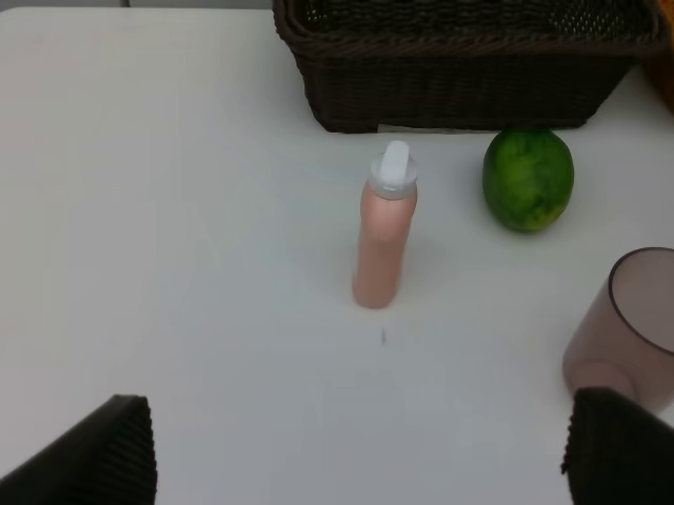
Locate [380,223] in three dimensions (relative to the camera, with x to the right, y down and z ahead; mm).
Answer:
(22, -19, 364)

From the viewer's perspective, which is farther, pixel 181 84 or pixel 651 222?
pixel 181 84

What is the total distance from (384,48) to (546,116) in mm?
160

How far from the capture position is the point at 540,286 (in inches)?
17.88

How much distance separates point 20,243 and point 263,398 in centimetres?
20.7

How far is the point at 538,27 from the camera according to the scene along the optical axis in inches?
24.22

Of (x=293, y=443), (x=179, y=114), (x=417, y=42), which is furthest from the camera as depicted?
(x=179, y=114)

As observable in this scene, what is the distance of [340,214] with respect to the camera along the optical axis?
0.482 meters

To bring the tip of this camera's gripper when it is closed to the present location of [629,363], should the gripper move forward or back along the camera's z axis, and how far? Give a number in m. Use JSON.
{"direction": "forward", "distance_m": 0.209}

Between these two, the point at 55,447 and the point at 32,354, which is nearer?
the point at 55,447

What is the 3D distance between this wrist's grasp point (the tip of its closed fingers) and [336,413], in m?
0.273

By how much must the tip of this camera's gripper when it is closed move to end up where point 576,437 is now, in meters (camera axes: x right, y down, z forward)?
(0.039, 0.003, -0.006)

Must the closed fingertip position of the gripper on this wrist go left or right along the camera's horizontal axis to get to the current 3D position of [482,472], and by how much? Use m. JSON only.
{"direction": "right", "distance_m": 0.078}

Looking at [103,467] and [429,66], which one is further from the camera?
[429,66]

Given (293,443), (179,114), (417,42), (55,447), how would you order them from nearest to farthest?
(55,447), (293,443), (417,42), (179,114)

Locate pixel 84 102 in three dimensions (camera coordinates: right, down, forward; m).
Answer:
(-0.214, -0.128, 0.534)

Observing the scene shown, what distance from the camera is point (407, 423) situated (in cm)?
38.8

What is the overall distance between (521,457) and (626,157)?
0.287m

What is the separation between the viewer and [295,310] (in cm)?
43.0

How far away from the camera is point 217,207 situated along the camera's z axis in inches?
18.81

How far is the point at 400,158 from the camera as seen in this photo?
348 millimetres

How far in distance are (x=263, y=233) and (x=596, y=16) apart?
0.357 metres

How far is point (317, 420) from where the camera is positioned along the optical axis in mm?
385

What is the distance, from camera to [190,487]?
1.175ft

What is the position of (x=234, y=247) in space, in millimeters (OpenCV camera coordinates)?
(-78, -6, 457)

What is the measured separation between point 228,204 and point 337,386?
167 millimetres

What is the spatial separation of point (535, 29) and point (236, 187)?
33.5 cm
